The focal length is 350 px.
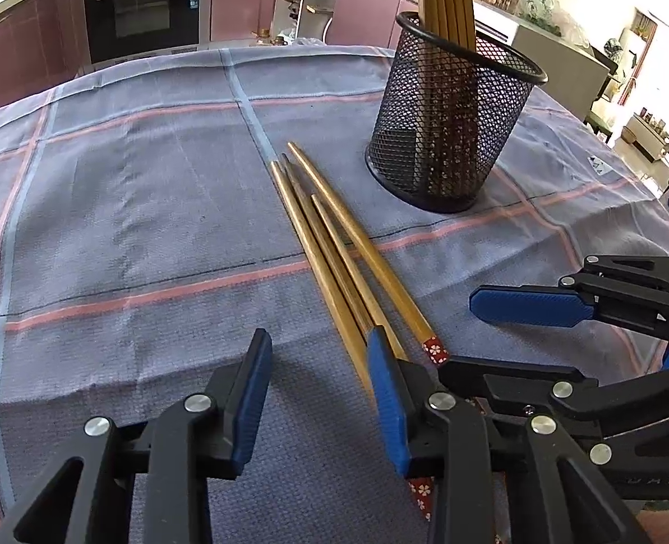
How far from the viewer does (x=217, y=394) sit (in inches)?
3.28

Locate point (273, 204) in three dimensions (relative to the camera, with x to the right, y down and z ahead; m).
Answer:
(-0.031, -0.035, 0.174)

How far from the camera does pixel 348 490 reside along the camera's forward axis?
10.3 centimetres

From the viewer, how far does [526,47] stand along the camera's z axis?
0.54 m

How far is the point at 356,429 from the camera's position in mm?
118

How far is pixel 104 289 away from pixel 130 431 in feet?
0.27

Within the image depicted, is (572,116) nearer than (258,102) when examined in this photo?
No

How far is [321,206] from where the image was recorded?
176mm

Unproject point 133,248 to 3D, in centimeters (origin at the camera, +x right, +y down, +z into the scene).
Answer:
(-9.3, -1.0, 14.1)

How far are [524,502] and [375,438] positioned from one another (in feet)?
0.23

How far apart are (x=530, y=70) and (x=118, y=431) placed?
0.24 meters

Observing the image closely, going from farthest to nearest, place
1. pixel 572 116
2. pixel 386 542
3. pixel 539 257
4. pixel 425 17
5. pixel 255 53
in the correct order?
1. pixel 572 116
2. pixel 255 53
3. pixel 539 257
4. pixel 425 17
5. pixel 386 542

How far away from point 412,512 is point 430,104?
0.589ft

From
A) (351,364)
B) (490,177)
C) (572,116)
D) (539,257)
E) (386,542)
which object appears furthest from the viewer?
(572,116)

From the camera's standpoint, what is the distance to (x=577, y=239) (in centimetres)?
20.2

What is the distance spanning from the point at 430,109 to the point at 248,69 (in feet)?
0.61

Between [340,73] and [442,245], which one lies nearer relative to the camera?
[442,245]

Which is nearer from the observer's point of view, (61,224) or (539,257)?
(61,224)

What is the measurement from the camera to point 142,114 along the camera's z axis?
198 millimetres

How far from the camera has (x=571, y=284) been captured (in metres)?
0.13

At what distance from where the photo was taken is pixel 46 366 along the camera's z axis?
99mm

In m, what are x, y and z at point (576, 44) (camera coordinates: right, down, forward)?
(0.816, -0.721, 0.734)

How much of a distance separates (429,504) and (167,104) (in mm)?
279
